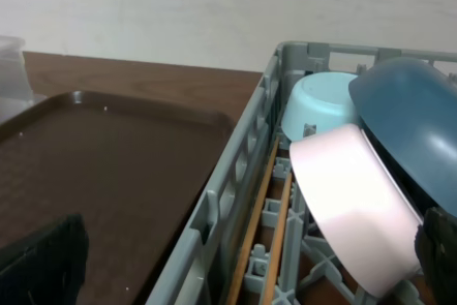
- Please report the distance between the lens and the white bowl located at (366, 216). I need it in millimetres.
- 187 mm.
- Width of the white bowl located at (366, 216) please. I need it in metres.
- 0.050 m.
